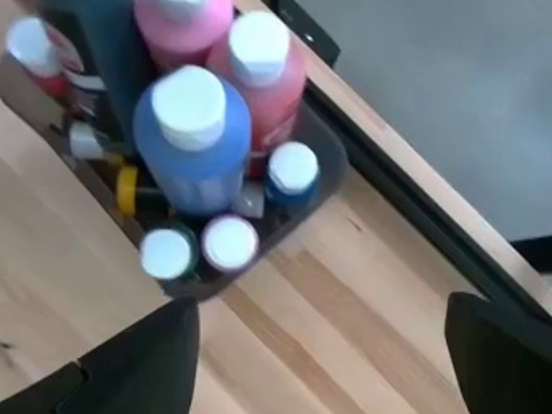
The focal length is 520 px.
**Tell me how far into the scene the spot at pixel (235, 74) sits, measured from the camera. [mm] No need to be exact. Answer in JSON.**
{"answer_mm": 252}

**Of the spot at pixel (308, 255) and the grey tray at (328, 164), which sits deeper in the scene? Answer in JSON.**
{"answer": "spot at pixel (308, 255)"}

**Which sits further from the lens, the spot at pixel (230, 233) or the spot at pixel (63, 191)? Answer in JSON.**
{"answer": "spot at pixel (63, 191)"}

**Tell me which of the spot at pixel (222, 87) and the spot at pixel (283, 45) is more distant from the lens. Answer in JSON.**
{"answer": "spot at pixel (283, 45)"}

